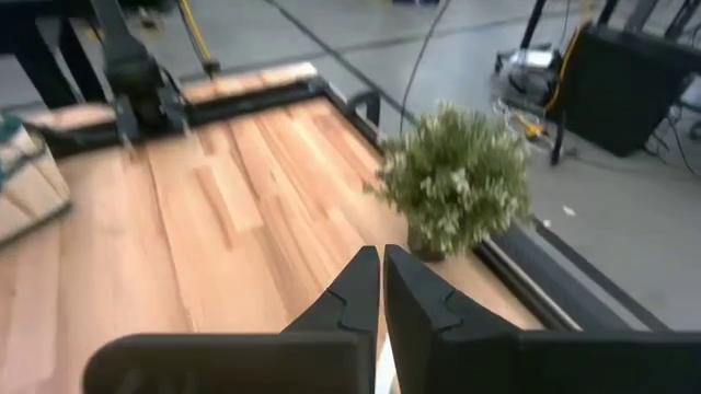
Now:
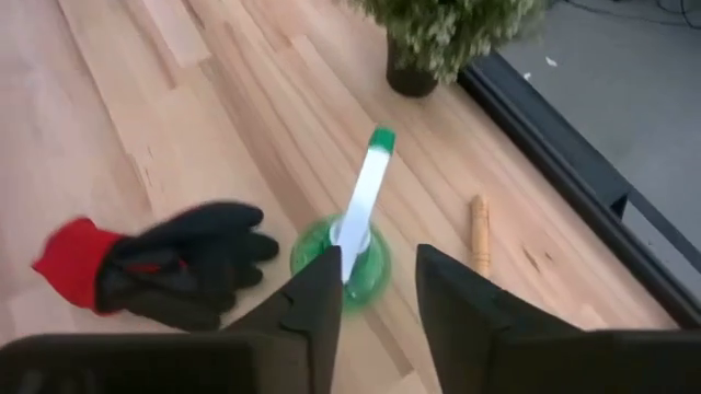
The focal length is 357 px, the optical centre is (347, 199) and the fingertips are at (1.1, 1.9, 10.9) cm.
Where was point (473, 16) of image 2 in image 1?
[474, 212]
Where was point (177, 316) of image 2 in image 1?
out of view
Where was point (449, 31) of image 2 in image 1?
[454, 224]
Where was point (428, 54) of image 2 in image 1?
[439, 240]
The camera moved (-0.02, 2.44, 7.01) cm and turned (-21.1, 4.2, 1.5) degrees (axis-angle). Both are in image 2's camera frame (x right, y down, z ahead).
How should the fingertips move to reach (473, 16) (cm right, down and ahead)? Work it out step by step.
Same point in image 1: (474, 212)
Lens distortion: small
Corrected for the turn = (474, 212) rotated by (21.1, -4.2, -1.5) degrees = (450, 74)
Disparity in y = 74 - 16 = 58 px
Pixels from centre = 74 - 199 = -125 px
Depth = (focal length * move down - pixels from centre * move ahead) / disparity = (357 * 2.44 - (-125) * 7.01) / 58 = (871.08 - (-876.25)) / 58 = 1747.33 / 58 = 30.1 cm
Right of the camera ≈ 10.8 cm
Down from the camera ≈ -15.6 cm
From the fingertips = (right, down, depth) - fingertips = (10.8, -15.6, 30.1) - (1.1, 1.9, 10.9) = (9.7, -17.5, 19.2) cm
Would closing now pinch that exact spot? no
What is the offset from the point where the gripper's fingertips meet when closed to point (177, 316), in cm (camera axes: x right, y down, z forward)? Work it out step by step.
Same point in image 1: out of view, so can't triangulate
Estimated depth ≈ 28.0 cm
Right of the camera = (x - centre x) * depth / focal length = (177 - 347) * 28.0 / 357 = -13.3 cm
Down from the camera = (y - centre y) * depth / focal length = (316 - 199) * 28.0 / 357 = 9.2 cm
From the fingertips = (right, down, depth) - fingertips = (-13.3, 9.2, 28.0) - (1.1, 1.9, 10.9) = (-14.4, 7.3, 17.1) cm
Would closing now pinch that exact spot? no
